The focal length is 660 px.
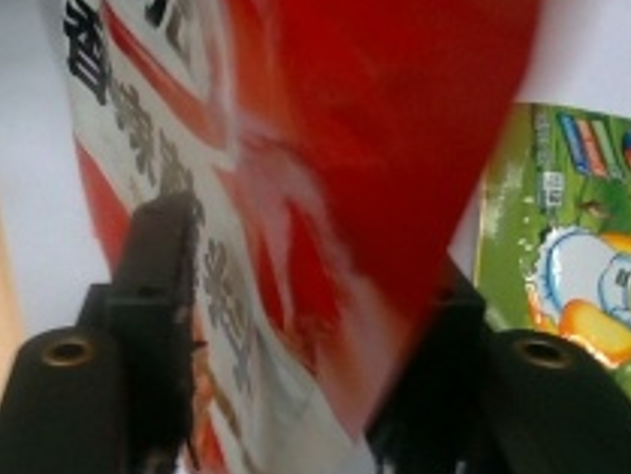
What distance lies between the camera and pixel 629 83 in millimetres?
365

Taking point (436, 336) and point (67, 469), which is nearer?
point (67, 469)

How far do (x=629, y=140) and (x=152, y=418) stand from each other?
295mm

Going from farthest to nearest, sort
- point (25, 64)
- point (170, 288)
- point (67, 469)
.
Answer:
point (25, 64) > point (170, 288) > point (67, 469)

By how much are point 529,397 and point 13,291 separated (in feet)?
0.90

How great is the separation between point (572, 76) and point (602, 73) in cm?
1.6

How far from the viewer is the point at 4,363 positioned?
276 millimetres

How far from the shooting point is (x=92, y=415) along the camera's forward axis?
6.0 cm

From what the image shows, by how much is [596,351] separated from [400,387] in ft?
0.70

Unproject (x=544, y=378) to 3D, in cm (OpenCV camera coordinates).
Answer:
(2.3, 1.4, 7.2)

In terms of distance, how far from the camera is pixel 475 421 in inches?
3.12

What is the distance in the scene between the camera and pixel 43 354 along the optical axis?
0.07 meters

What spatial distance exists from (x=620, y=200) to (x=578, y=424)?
0.26 meters

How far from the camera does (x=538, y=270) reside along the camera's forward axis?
0.28m

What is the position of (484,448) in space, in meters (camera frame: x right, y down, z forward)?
(0.018, 0.023, 0.076)

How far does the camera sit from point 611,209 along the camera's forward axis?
29.6 cm

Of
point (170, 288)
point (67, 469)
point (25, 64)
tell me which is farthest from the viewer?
point (25, 64)

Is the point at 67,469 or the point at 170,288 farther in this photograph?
the point at 170,288

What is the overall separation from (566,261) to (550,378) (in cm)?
22.4

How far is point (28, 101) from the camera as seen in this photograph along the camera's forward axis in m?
0.32

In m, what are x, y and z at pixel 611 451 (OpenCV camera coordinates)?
(0.025, 0.019, 0.063)

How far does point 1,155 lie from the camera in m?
0.31

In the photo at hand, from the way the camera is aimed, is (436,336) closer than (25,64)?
Yes
